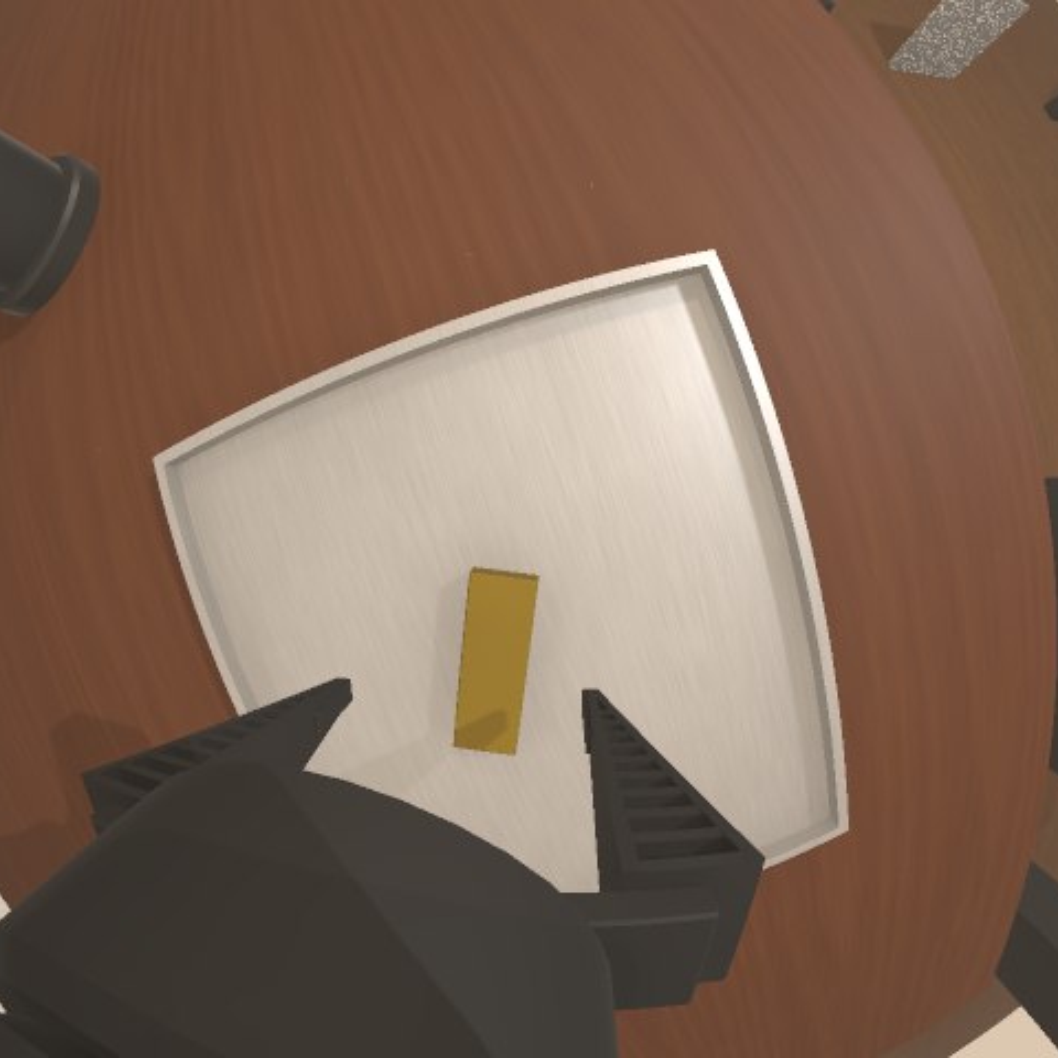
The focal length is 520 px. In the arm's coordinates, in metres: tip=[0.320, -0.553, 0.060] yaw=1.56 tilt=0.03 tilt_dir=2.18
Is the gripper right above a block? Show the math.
Block: at (494, 660)
Where the gripper would land: (473, 668)
Gap right in the picture: about 0.007 m
Gap up in the picture: about 0.003 m
Picture right, in the arm's axes = (cos(yaw), sin(yaw)) = (cos(1.56), sin(1.56)) = (0.011, 1.000)
Picture up, in the arm's axes = (-sin(yaw), cos(yaw)) = (-1.000, 0.011)
Move = gap right * picture right + gap up * picture up = 0.007 * (0.011, 1.000) + 0.003 * (-1.000, 0.011) = (-0.003, 0.007) m
Target = tip + move = (0.320, -0.553) + (-0.003, 0.007) = (0.317, -0.546) m
Length of the move = sqrt((-0.003)^2 + 0.007^2) = 0.008 m
Lined up (within 0.02 m)? 0.008 < 0.02, so yes
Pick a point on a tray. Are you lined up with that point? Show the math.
Tray: at (565, 488)
Where the gripper would land: (473, 668)
Gap right in the picture: about 0.028 m
Gap up in the picture: about 0.056 m
Picture right, in the arm's axes = (cos(yaw), sin(yaw)) = (cos(1.56), sin(1.56)) = (0.011, 1.000)
Picture up, in the arm's axes = (-sin(yaw), cos(yaw)) = (-1.000, 0.011)
Move = gap right * picture right + gap up * picture up = 0.028 * (0.011, 1.000) + 0.056 * (-1.000, 0.011) = (-0.056, 0.029) m
Target = tip + move = (0.320, -0.553) + (-0.056, 0.029) = (0.264, -0.524) m
Length of the move = sqrt((-0.056)^2 + 0.029^2) = 0.063 m
Lined up (within 0.02 m)? 0.063 >= 0.02, so no
